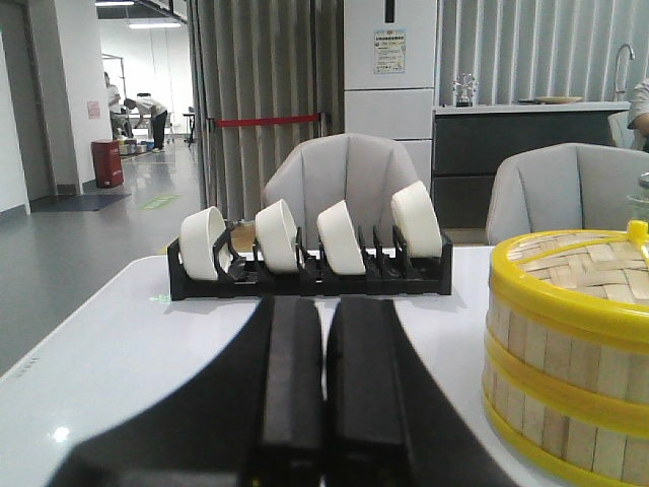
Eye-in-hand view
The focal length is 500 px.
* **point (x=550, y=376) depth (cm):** 36
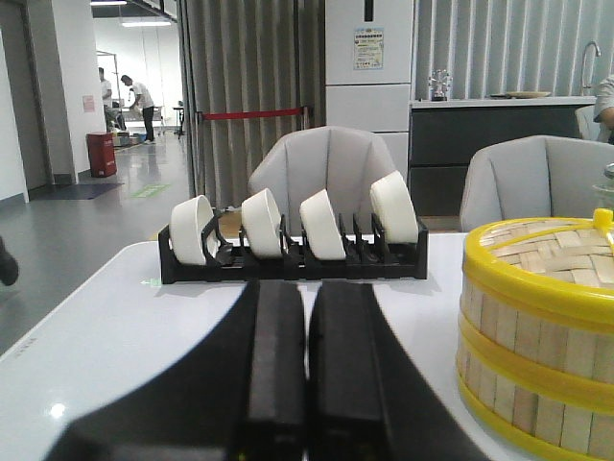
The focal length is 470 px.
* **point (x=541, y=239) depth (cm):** 40
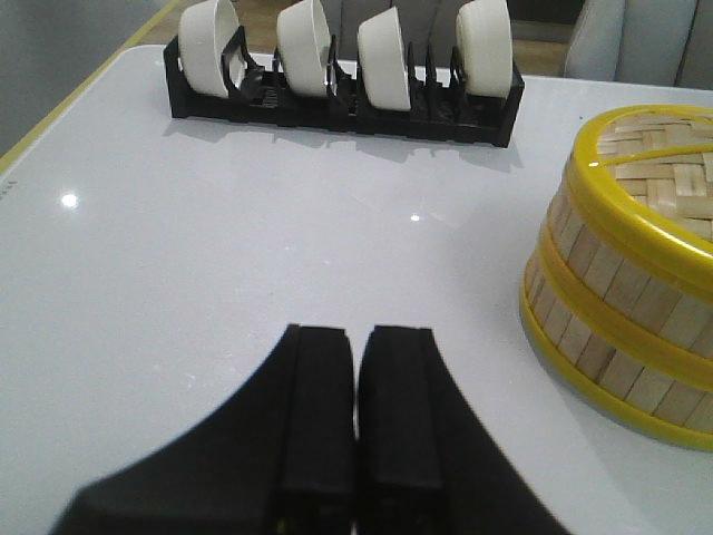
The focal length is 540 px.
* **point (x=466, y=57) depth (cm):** 61
